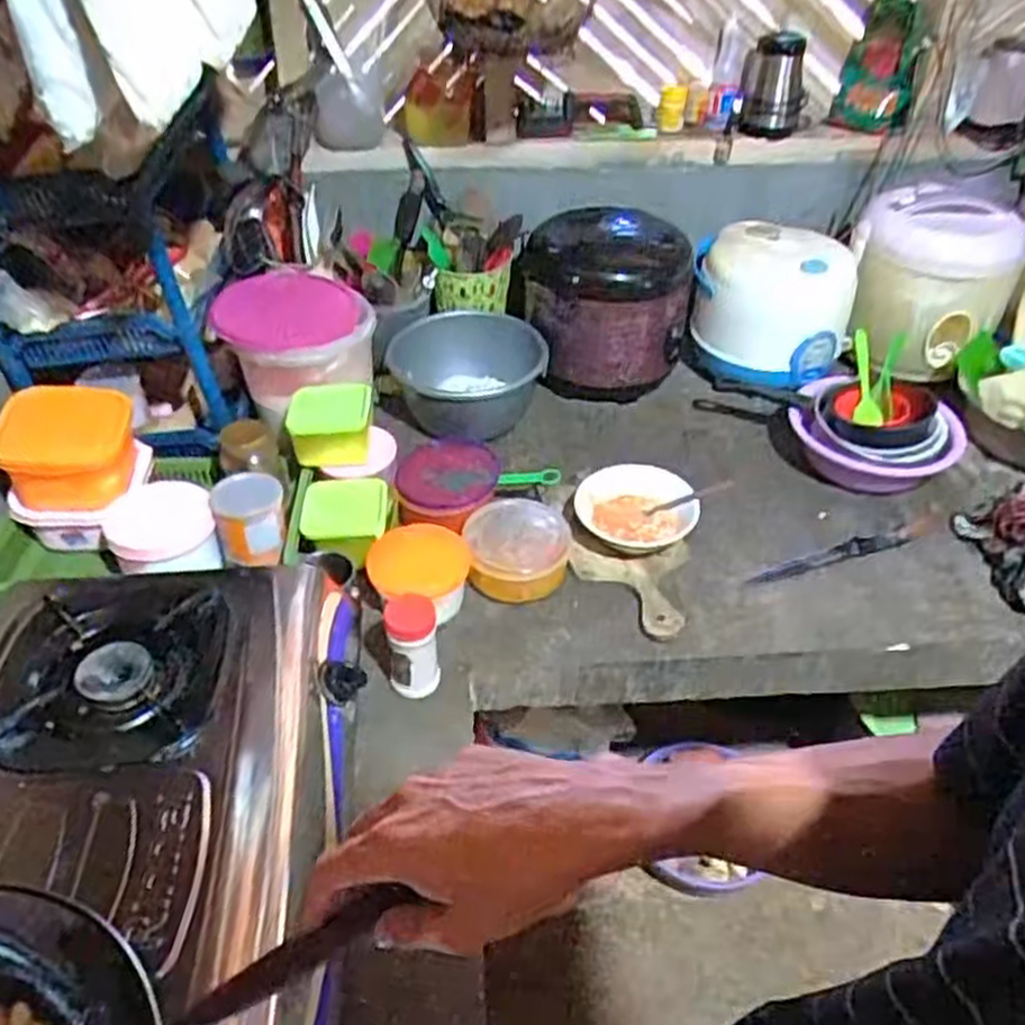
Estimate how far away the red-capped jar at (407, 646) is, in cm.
92.8
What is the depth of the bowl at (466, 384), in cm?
129.5
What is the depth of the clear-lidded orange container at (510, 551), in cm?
107.6
